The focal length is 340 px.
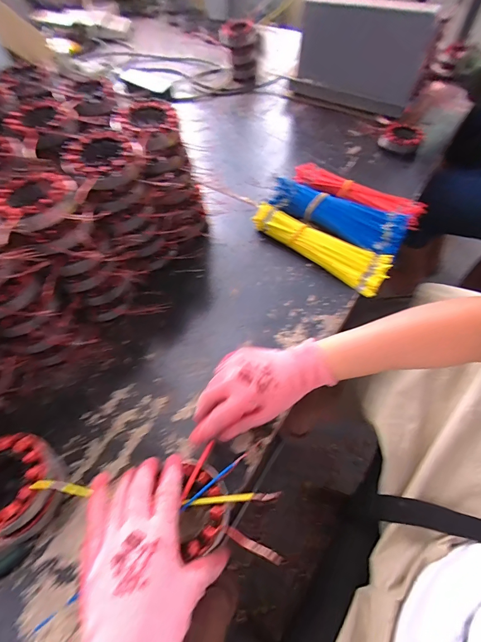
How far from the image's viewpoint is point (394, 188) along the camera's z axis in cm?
72.7

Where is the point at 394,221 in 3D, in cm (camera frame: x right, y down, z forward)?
(24.8, -15.9, 54.4)

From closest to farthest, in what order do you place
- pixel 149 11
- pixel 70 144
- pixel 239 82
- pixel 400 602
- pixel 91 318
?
1. pixel 400 602
2. pixel 70 144
3. pixel 91 318
4. pixel 239 82
5. pixel 149 11

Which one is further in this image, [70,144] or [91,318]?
[91,318]

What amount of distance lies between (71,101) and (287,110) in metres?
0.571

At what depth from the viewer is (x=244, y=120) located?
2.674ft

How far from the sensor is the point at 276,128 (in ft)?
2.627

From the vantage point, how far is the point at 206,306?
50.9 cm

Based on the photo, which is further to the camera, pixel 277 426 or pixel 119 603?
pixel 277 426

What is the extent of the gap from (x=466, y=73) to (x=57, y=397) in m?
0.953

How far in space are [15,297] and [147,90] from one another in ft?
2.349

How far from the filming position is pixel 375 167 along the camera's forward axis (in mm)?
707

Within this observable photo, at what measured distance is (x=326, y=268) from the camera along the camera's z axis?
0.536 m

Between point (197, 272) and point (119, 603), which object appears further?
point (197, 272)

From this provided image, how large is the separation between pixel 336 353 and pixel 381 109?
702 millimetres

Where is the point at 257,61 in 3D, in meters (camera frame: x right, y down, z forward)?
(0.048, -0.737, 0.963)

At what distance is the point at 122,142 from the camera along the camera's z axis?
0.426 meters

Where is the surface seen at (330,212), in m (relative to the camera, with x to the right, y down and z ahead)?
(0.152, -0.184, 0.574)

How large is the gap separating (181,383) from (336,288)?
0.271 meters

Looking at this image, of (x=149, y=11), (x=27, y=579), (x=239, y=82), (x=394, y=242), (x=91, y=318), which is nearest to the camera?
(x=27, y=579)

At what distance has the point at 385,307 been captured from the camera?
115.4 cm

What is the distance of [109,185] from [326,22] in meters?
0.823

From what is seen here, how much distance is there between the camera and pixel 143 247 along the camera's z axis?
1.665 ft
